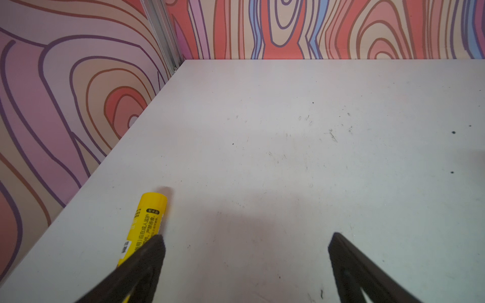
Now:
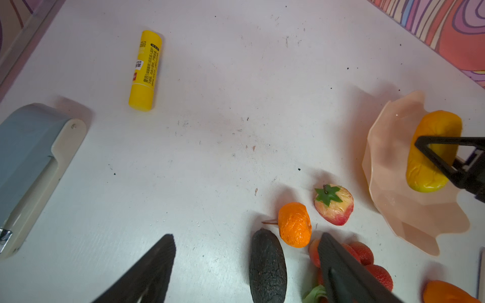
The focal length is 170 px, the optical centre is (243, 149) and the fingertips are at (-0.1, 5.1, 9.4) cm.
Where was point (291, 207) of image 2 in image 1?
out of view
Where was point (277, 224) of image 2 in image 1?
out of view
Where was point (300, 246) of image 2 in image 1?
out of view
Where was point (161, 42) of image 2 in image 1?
[165, 199]
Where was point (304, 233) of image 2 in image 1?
out of view
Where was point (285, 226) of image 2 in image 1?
out of view
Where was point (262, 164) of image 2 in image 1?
out of view
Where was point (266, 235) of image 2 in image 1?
out of view
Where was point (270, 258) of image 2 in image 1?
out of view
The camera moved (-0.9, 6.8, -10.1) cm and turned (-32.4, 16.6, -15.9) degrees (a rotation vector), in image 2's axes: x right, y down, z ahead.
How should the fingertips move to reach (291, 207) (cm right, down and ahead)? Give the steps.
Same point in image 1: out of view, so can't triangulate
Depth ≈ 24.2 cm
Right of the camera ≈ 6.8 cm
Down from the camera ≈ 7.8 cm
From the fingertips = (right, down, depth) - fingertips = (6.8, 7.8, 24.2) - (-0.1, 5.1, 9.4) = (6.9, 2.7, 14.8) cm
Is that point where the fingertips would close? no
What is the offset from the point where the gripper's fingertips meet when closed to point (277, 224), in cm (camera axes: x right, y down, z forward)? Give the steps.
Same point in image 1: out of view, so can't triangulate
Depth ≈ 24.5 cm
Right of the camera ≈ 4.9 cm
Down from the camera ≈ 10.2 cm
From the fingertips = (right, down, depth) - fingertips = (4.9, 10.2, 24.5) - (-0.1, 5.1, 9.4) = (5.0, 5.1, 15.1) cm
Is that point where the fingertips would close? no
